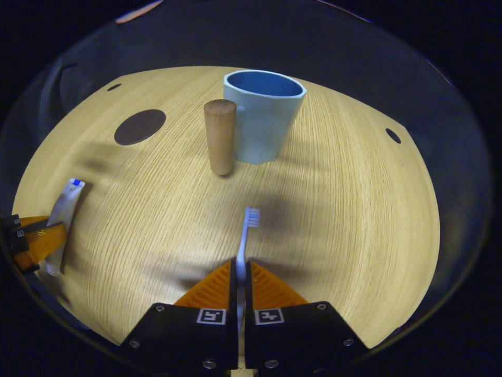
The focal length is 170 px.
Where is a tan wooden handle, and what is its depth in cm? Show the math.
Location: (219, 136)
Endpoints: (206, 137), (234, 137)
Size in the image = 234 - 206 = 28 px
Actual size ≈ 2.1 cm
Depth = focal length × actual size / size in the image = 170 × 2.1 / 28 = 12.8 cm
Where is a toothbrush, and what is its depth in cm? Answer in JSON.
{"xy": [242, 265], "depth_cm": 13.4}
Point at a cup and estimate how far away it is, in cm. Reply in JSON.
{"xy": [263, 118], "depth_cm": 13.1}
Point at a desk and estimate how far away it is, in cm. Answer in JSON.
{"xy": [346, 209], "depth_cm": 17.1}
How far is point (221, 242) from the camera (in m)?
0.15
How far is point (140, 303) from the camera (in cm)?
11.2
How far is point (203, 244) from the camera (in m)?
0.15
